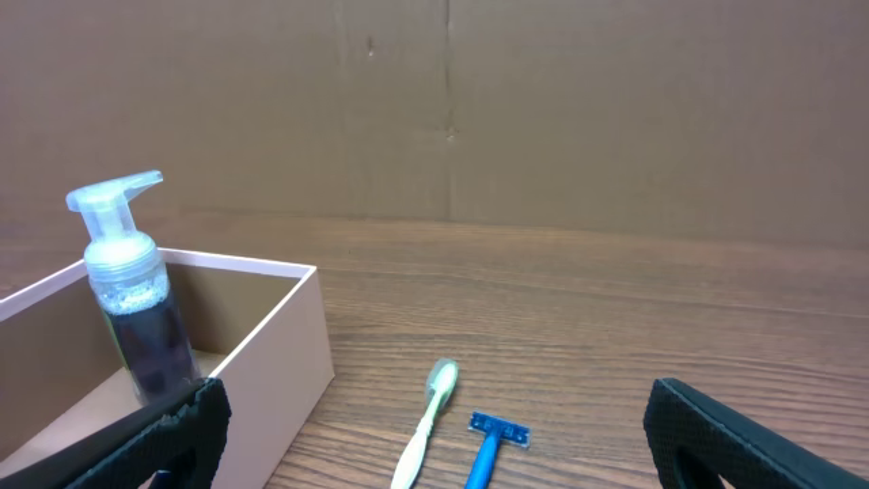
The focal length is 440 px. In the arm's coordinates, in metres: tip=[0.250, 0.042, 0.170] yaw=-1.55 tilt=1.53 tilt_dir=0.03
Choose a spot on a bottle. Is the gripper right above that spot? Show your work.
Bottle: at (128, 277)
Going straight down, the gripper lands: below the image
Gap right in the image ≈ -0.207 m
Gap up in the image ≈ 0.180 m
Image right, in the arm's axes = (cos(yaw), sin(yaw)) = (cos(-1.55), sin(-1.55)) = (0.021, -1.000)
Image up, in the arm's axes = (-sin(yaw), cos(yaw)) = (1.000, 0.021)
Move = gap right × image right + gap up × image up = -0.207 × (0.021, -1.000) + 0.180 × (1.000, 0.021) = (0.176, 0.211) m
Target = tip + move = (0.250, 0.042) + (0.176, 0.211) = (0.426, 0.253) m
Length of the move = √(0.176² + 0.211²) = 0.275 m
Lined up (within 0.02 m)? 0.275 ≥ 0.02, so no
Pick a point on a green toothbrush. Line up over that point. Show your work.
Green toothbrush: at (444, 372)
Going straight down, the gripper lands: below the image
Gap right in the image ≈ 0.006 m
Gap up in the image ≈ 0.186 m
Image right, in the arm's axes = (cos(yaw), sin(yaw)) = (cos(-1.55), sin(-1.55)) = (0.021, -1.000)
Image up, in the arm's axes = (-sin(yaw), cos(yaw)) = (1.000, 0.021)
Move = gap right × image right + gap up × image up = 0.006 × (0.021, -1.000) + 0.186 × (1.000, 0.021) = (0.186, -0.002) m
Target = tip + move = (0.250, 0.042) + (0.186, -0.002) = (0.436, 0.040) m
Length of the move = √(0.186² + (-0.002)²) = 0.186 m
Lined up before moving (within 0.02 m)? 0.186 ≥ 0.02, so no
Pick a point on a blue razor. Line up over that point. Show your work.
Blue razor: at (498, 429)
Going straight down, the gripper lands: below the image
Gap right in the image ≈ 0.042 m
Gap up in the image ≈ 0.139 m
Image right, in the arm's axes = (cos(yaw), sin(yaw)) = (cos(-1.55), sin(-1.55)) = (0.021, -1.000)
Image up, in the arm's axes = (-sin(yaw), cos(yaw)) = (1.000, 0.021)
Move = gap right × image right + gap up × image up = 0.042 × (0.021, -1.000) + 0.139 × (1.000, 0.021) = (0.140, -0.039) m
Target = tip + move = (0.250, 0.042) + (0.140, -0.039) = (0.390, 0.003) m
Length of the move = √(0.140² + (-0.039)²) = 0.145 m
Lined up before moving (within 0.02 m)? 0.145 ≥ 0.02, so no
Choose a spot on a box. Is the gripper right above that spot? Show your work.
Box: at (249, 299)
Going straight down, the gripper lands: below the image
Gap right in the image ≈ -0.147 m
Gap up in the image ≈ 0.218 m
Image right, in the arm's axes = (cos(yaw), sin(yaw)) = (cos(-1.55), sin(-1.55)) = (0.021, -1.000)
Image up, in the arm's axes = (-sin(yaw), cos(yaw)) = (1.000, 0.021)
Move = gap right × image right + gap up × image up = -0.147 × (0.021, -1.000) + 0.218 × (1.000, 0.021) = (0.215, 0.152) m
Target = tip + move = (0.250, 0.042) + (0.215, 0.152) = (0.465, 0.194) m
Length of the move = √(0.215² + 0.152²) = 0.263 m
Lined up (within 0.02 m)? 0.263 ≥ 0.02, so no
